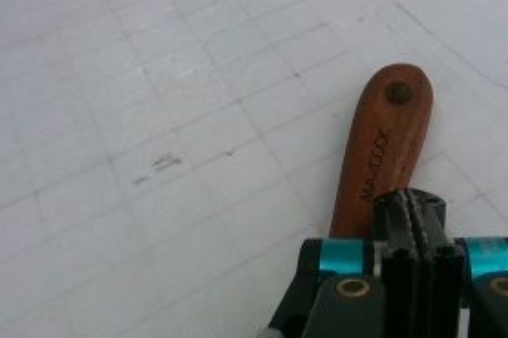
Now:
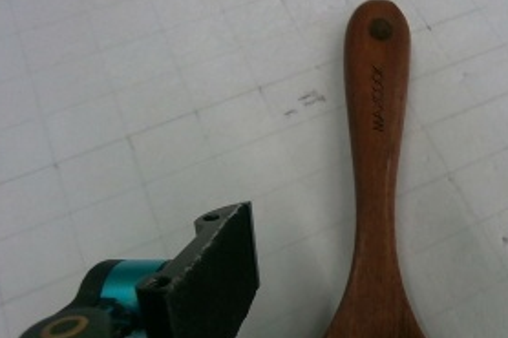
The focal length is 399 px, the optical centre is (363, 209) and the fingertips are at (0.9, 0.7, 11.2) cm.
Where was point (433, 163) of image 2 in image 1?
[298, 213]
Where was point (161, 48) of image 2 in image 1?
[9, 132]
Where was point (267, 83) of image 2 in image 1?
[119, 153]
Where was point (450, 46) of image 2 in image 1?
[319, 90]
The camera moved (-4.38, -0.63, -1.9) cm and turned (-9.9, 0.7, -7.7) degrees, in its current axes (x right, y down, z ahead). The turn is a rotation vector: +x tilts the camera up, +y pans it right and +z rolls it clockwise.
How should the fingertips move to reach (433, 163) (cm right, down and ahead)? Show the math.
In image 1: (298, 213)
Lens distortion: small
Corrected for the turn = (298, 213) rotated by (9.9, -0.7, 7.7) degrees = (297, 134)
Shift in x = 297 - 433 = -136 px
Pixels from centre = 297 - 363 = -66 px
Depth = (focal length * move right - pixels from centre * move ahead) / shift = (399 * (-4.38) - (-66) * (-1.9)) / (-136) = (-1747.62 - 125.4) / (-136) = -1873.02 / (-136) = 13.8 cm
Right of the camera = (x - centre x) * depth / focal length = (433 - 363) * 13.8 / 399 = 2.4 cm
Down from the camera = (y - centre y) * depth / focal length = (163 - 209) * 13.8 / 399 = -1.6 cm
Offset = (right, down, depth) - fingertips = (2.4, -1.6, 13.8) - (0.9, 0.7, 11.2) = (1.5, -2.3, 2.6) cm
Would the fingertips close on that exact spot? no
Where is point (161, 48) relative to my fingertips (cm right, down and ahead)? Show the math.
In image 1: (9, 132)
Lens distortion: small
Corrected for the turn = (9, 132) rotated by (9.9, -0.7, 7.7) degrees = (-3, 4)
Shift in x = -3 - 161 = -164 px
Pixels from centre = -3 - 363 = -366 px
Depth = (focal length * move right - pixels from centre * move ahead) / shift = (399 * (-4.38) - (-366) * (-1.9)) / (-164) = (-1747.62 - 695.4) / (-164) = -2443.02 / (-164) = 14.9 cm
Right of the camera = (x - centre x) * depth / focal length = (161 - 363) * 14.9 / 399 = -7.5 cm
Down from the camera = (y - centre y) * depth / focal length = (48 - 209) * 14.9 / 399 = -6.0 cm
Offset = (right, down, depth) - fingertips = (-7.5, -6.0, 14.9) - (0.9, 0.7, 11.2) = (-8.4, -6.7, 3.7) cm
Would the fingertips close on that exact spot? no
